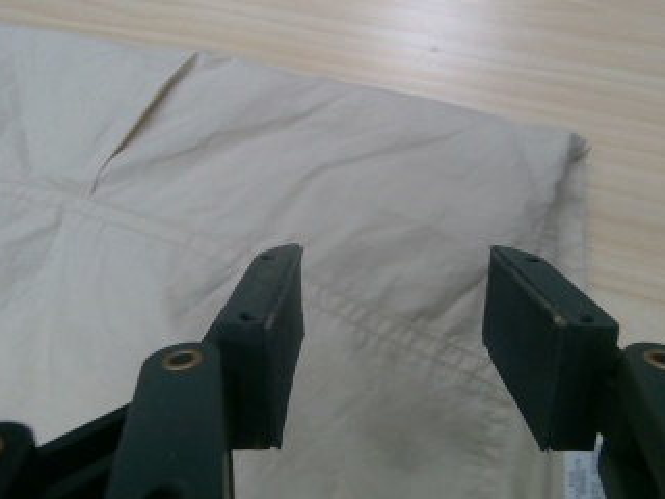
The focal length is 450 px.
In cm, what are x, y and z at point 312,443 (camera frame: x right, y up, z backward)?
(-0.6, -6.5, -15.0)

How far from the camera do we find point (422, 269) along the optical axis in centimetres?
17.5

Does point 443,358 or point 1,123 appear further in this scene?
point 1,123

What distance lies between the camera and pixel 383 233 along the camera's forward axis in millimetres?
184

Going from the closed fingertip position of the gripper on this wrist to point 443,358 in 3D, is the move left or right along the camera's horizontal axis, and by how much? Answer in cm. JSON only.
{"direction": "right", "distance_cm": 2.6}

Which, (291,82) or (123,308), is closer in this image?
(123,308)

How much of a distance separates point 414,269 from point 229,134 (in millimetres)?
108

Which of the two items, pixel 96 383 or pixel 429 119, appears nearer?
pixel 96 383

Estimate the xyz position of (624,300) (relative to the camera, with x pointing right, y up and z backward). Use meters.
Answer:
(0.109, -0.019, -0.163)

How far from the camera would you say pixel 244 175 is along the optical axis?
0.202m

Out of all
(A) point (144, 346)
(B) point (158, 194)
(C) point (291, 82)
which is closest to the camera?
(A) point (144, 346)

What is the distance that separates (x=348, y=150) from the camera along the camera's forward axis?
0.670ft

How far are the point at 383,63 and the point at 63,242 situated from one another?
0.170 m

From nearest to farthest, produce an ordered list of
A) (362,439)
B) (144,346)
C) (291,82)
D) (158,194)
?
1. (362,439)
2. (144,346)
3. (158,194)
4. (291,82)

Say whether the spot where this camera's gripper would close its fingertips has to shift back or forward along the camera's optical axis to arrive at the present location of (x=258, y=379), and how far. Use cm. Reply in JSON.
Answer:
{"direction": "back", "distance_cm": 4.3}

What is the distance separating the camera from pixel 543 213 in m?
0.182

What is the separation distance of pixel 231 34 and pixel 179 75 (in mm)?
38

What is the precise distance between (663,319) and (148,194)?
21.2 cm

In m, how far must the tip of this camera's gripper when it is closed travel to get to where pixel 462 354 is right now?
0.065

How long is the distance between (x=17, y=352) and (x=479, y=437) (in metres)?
0.170

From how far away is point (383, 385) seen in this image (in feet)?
0.515

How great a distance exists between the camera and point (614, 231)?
17.6 centimetres

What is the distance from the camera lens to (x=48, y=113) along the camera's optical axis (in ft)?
0.748

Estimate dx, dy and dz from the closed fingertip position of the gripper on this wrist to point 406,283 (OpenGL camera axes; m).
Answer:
(0.015, -0.007, -0.061)

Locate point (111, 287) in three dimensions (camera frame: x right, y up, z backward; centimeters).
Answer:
(-8.7, -1.5, -18.2)

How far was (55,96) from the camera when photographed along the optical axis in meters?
0.233

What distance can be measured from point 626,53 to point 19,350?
0.992ft
